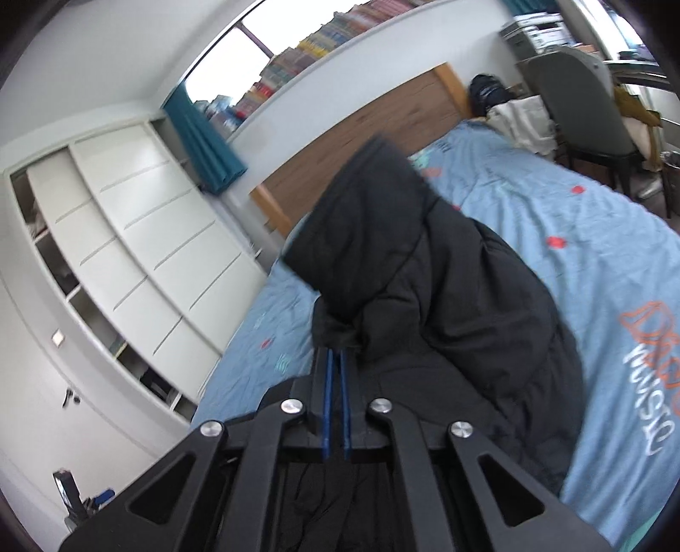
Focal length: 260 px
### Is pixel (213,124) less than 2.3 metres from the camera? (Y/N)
Y

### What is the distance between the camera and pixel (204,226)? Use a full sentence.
The scene depth at pixel (204,226) is 1.57 metres.

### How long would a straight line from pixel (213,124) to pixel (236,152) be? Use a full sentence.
The actual distance between pixel (213,124) and pixel (236,152) is close to 0.31 metres.

